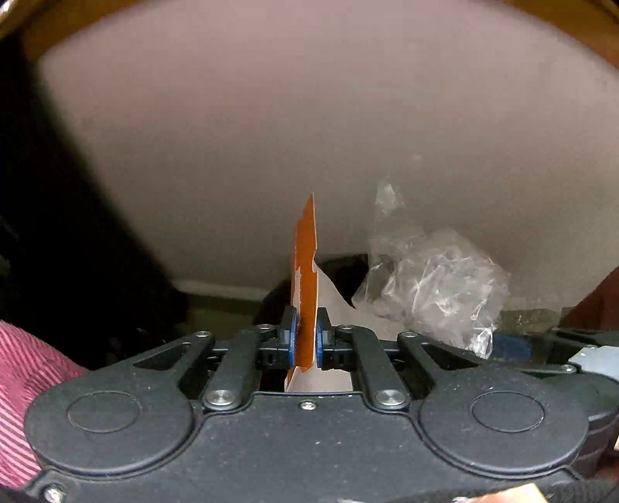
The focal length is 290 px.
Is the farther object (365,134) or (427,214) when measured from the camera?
(427,214)

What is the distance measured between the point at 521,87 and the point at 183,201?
0.395m

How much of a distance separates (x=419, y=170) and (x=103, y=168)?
0.375 metres

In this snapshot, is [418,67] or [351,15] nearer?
[351,15]

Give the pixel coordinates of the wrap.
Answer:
[433,286]

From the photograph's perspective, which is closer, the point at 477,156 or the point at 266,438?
the point at 266,438

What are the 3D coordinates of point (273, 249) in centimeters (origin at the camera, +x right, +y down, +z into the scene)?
(-5.0, 0.6, 42.4)

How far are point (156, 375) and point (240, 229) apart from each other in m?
0.330

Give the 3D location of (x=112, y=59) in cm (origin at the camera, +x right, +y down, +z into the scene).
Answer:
(-17.4, -16.6, 17.4)

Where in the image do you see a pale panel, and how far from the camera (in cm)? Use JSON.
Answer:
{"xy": [310, 116], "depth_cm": 23.7}

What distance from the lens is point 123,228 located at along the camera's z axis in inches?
15.92

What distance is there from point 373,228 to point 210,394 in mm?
327

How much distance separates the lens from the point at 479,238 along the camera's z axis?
364mm

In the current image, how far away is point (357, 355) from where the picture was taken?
0.275ft

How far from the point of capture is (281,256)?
17.20 inches

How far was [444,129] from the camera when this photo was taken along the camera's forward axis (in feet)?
0.758

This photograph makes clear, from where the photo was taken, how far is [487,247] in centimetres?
38.0

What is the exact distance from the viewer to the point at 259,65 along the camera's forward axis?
7.71 inches

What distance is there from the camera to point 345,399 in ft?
0.206
